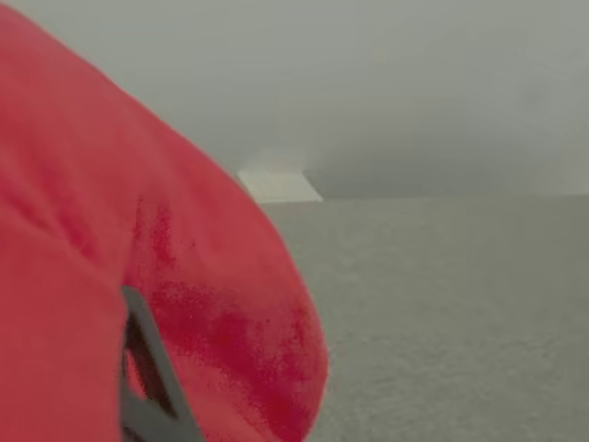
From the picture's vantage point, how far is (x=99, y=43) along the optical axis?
42.7 cm

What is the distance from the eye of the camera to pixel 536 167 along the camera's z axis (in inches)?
30.11

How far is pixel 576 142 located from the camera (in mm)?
764

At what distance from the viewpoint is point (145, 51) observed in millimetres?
450

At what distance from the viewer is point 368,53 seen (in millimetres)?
546
